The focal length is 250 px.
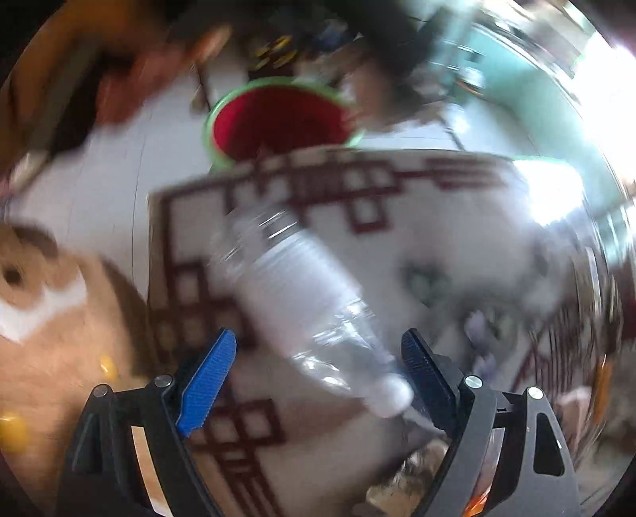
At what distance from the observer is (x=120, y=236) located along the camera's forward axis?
0.895m

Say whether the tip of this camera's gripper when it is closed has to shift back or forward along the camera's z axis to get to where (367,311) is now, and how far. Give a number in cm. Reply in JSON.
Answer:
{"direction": "forward", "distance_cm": 5.7}

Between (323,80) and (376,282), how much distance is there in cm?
62.0

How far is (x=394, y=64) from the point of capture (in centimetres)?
9.2

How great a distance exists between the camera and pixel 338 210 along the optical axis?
205mm

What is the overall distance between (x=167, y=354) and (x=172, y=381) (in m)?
0.117

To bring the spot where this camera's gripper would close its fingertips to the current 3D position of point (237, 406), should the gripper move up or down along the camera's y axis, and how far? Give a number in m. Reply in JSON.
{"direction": "down", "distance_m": 0.068}

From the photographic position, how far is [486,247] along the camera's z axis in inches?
8.53

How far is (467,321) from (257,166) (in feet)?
0.796

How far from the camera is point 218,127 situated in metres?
0.333

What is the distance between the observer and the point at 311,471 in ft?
0.486

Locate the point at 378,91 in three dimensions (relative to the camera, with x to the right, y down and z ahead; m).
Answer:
(0.034, -0.099, 0.108)

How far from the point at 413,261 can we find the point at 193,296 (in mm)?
185

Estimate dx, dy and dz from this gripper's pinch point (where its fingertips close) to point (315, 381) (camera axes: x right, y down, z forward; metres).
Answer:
(-0.003, 0.048, 0.040)

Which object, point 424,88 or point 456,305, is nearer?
point 424,88

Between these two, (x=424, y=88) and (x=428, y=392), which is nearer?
(x=428, y=392)

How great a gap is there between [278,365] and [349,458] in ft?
0.335

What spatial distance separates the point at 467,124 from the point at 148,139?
2.205 metres

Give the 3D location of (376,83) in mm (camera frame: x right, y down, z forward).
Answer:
(32, -103, 105)

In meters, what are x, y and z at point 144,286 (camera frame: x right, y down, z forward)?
(-0.754, 0.078, 0.863)

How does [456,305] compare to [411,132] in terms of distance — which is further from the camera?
[411,132]

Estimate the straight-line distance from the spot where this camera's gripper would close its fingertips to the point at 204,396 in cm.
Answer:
7.1

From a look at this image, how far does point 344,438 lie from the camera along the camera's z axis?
0.159m

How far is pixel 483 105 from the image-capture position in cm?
152.9

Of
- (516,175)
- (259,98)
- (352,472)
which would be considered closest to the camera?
(352,472)

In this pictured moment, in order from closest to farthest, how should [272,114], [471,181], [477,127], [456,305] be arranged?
[456,305] → [471,181] → [272,114] → [477,127]

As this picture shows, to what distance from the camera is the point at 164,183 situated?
0.985m
